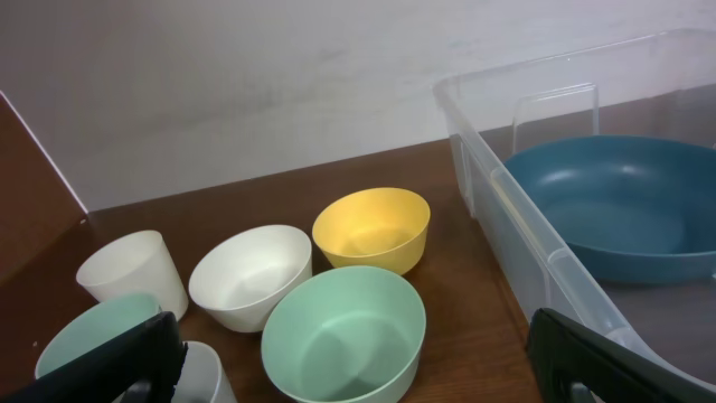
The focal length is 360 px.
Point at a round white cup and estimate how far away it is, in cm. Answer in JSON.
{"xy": [254, 268], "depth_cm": 39.3}
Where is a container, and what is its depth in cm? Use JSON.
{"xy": [630, 87], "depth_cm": 41.0}
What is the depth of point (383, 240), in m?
0.408
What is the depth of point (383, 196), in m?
0.413
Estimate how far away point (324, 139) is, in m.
0.617
